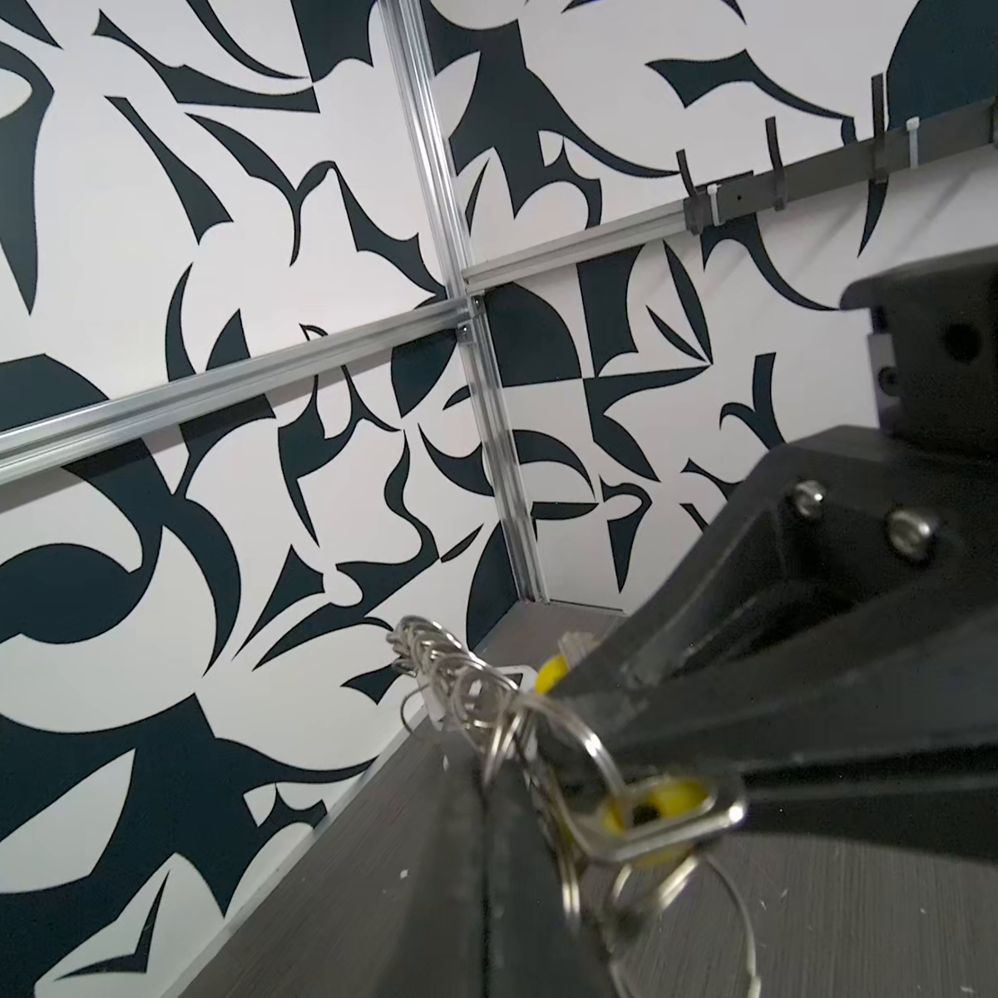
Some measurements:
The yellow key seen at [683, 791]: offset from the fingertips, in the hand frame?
About 1 inch right, 1 inch up and 0 inches back.
